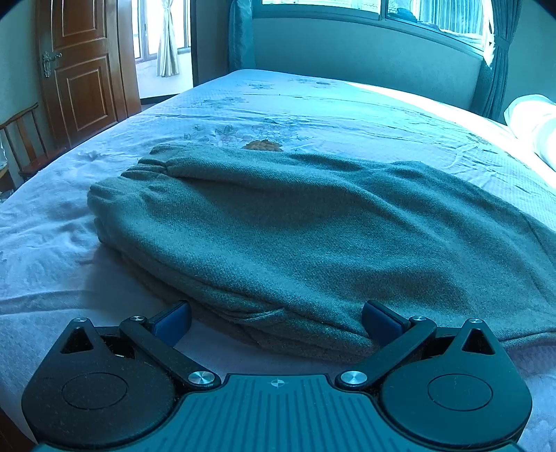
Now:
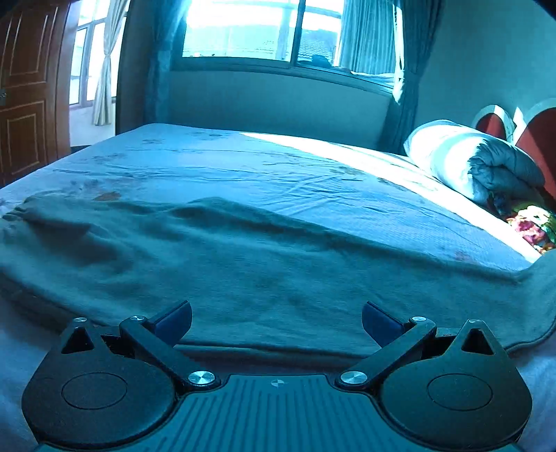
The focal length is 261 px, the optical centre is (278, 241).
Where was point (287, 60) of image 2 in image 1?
[376, 11]
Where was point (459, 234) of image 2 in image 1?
out of view
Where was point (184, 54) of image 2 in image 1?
[264, 1]
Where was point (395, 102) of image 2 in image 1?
[486, 66]
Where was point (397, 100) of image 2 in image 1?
[489, 64]
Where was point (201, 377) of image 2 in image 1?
on the gripper
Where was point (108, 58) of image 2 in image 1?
[168, 11]
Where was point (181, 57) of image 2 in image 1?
[261, 4]
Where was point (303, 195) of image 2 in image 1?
[470, 165]
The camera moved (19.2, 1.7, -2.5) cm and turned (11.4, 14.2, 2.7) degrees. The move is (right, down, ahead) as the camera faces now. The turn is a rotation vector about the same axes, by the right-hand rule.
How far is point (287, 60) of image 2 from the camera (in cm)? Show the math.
Match in image 1: (376, 11)
Lens distortion: too large to triangulate
Depth by eye ~ 149.1 cm
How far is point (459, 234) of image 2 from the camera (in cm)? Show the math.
Match in image 1: out of view, so can't triangulate
Depth by eye ~ 43.3 cm
